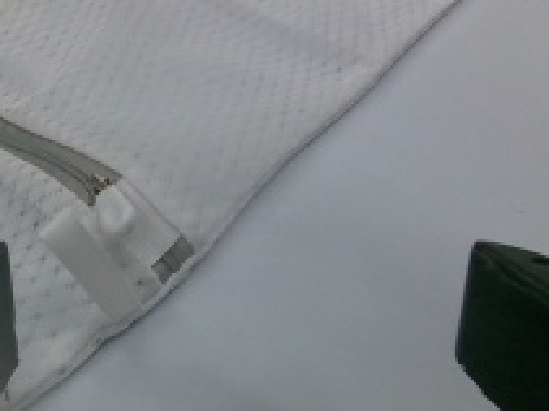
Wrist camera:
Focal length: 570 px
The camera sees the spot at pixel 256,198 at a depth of 0.19 meters.
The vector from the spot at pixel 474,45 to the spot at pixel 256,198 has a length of 0.13 meters.
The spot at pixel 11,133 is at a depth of 0.20 meters.
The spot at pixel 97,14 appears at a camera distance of 0.25 meters.
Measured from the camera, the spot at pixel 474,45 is 0.26 meters away.
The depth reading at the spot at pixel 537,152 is 0.22 meters.
